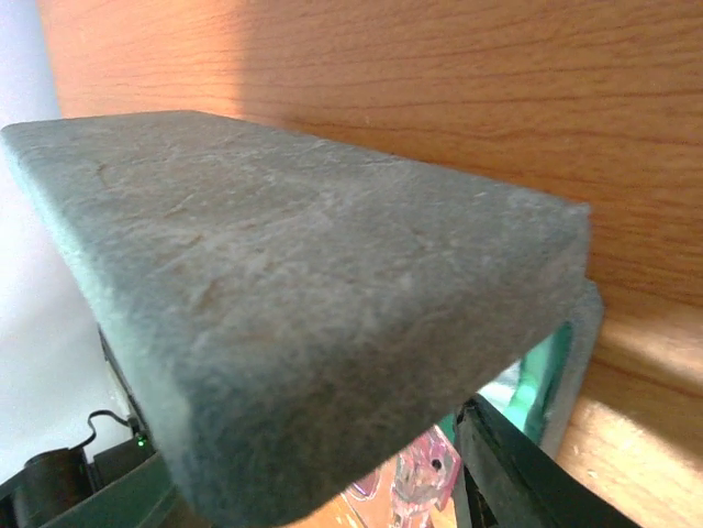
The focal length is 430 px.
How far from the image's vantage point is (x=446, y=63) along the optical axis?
10.2 cm

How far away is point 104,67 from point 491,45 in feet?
1.159

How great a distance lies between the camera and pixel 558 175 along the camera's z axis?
88 millimetres

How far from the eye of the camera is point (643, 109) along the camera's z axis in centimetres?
7.4

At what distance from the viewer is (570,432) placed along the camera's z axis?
9.9 cm

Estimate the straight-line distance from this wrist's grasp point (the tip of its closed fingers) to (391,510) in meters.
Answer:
0.091

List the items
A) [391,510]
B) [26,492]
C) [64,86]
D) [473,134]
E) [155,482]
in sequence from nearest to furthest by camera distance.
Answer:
[155,482] → [473,134] → [391,510] → [26,492] → [64,86]

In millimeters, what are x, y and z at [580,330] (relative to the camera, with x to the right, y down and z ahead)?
(46, 14, 86)

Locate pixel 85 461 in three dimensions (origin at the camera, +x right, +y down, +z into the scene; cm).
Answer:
(-30.8, 23.1, 49.2)

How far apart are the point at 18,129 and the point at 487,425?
0.147 metres

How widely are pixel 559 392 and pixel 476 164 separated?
0.054 meters

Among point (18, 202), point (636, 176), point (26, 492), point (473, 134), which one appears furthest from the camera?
point (18, 202)

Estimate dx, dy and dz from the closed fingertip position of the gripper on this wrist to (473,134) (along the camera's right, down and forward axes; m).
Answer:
(0.027, -0.062, 0.005)

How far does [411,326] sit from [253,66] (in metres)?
0.157

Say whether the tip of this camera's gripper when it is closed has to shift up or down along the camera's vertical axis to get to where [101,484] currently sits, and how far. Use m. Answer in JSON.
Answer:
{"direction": "down", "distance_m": 0.219}

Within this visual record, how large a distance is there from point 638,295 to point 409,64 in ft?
0.248

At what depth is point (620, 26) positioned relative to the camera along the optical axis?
0.074 metres

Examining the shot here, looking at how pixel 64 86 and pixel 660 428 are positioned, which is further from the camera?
pixel 64 86

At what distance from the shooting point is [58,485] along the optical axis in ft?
1.492

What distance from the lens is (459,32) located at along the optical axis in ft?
0.319

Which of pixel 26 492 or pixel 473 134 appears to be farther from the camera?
pixel 26 492

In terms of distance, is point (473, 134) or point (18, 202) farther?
point (18, 202)

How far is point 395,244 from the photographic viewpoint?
0.056 metres

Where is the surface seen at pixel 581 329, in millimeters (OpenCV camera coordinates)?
(46, 14, 86)

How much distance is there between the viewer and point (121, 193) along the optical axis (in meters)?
0.072

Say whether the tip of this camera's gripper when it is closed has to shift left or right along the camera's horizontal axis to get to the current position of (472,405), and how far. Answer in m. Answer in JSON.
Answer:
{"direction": "right", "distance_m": 0.022}

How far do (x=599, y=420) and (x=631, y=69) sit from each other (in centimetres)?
7.1
